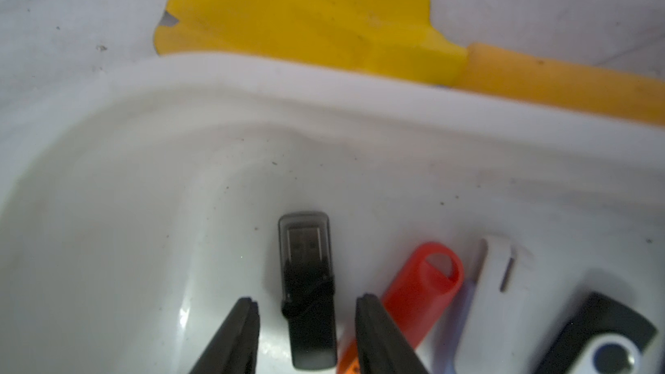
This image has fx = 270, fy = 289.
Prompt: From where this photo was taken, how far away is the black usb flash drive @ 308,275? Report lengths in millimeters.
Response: Looks like 99 mm.

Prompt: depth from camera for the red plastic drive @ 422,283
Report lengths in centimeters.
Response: Estimated at 9.4 cm.

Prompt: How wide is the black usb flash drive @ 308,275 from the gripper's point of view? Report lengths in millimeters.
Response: About 19 mm, judging by the image.

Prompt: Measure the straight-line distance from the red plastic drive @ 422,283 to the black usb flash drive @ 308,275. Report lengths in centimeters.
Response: Somewhere around 4.0 cm.

